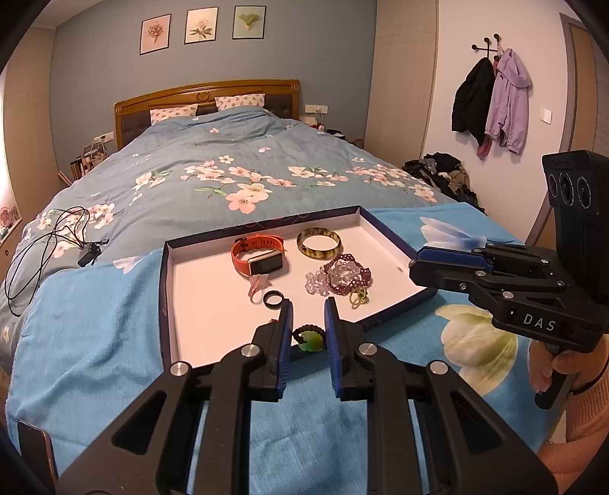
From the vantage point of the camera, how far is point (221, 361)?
0.237 feet

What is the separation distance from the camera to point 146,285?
234 mm

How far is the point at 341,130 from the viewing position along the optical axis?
7.865 ft

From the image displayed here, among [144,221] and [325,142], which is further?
[325,142]

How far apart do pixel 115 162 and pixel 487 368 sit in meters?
1.61

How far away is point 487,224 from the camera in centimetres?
43.0

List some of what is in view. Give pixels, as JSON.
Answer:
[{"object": "purple bead bracelet", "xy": [348, 275]}, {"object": "blue flowered towel", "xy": [95, 324]}, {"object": "plug", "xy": [89, 254]}, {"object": "yellow-green ring", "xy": [359, 298]}, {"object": "pink ring", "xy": [258, 285]}, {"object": "black ring", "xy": [274, 298]}]

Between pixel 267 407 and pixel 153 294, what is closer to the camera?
pixel 267 407

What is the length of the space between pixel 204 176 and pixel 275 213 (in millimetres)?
264

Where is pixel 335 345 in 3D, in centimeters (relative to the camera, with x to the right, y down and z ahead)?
(1.1, 3.8, 8.4)

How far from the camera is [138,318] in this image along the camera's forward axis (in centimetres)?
19.5

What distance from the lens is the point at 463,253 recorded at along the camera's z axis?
5.61 inches

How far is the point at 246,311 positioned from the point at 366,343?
171 mm

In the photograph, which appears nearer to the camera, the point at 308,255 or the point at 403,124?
the point at 308,255

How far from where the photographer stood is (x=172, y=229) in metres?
0.43

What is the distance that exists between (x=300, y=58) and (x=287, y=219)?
2.30 meters

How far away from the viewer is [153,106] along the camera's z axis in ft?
4.82

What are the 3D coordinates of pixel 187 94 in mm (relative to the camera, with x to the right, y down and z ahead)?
(-1059, -1333, 1551)
